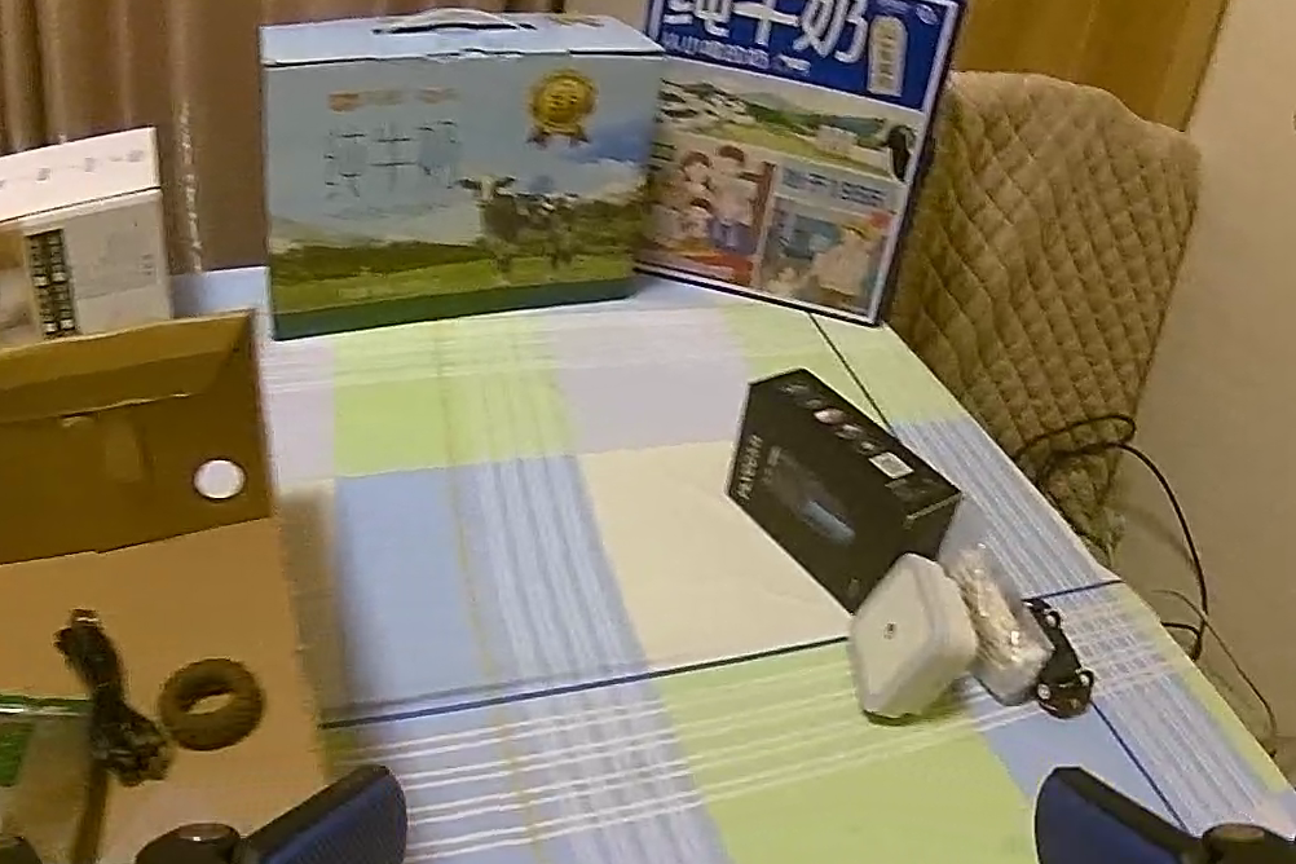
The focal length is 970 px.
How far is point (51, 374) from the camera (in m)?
0.367
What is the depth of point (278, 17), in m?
1.231
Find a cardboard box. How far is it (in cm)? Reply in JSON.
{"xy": [4, 493], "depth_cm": 39.2}
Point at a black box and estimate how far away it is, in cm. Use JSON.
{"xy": [823, 475], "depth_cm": 49.8}
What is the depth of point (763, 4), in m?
0.615
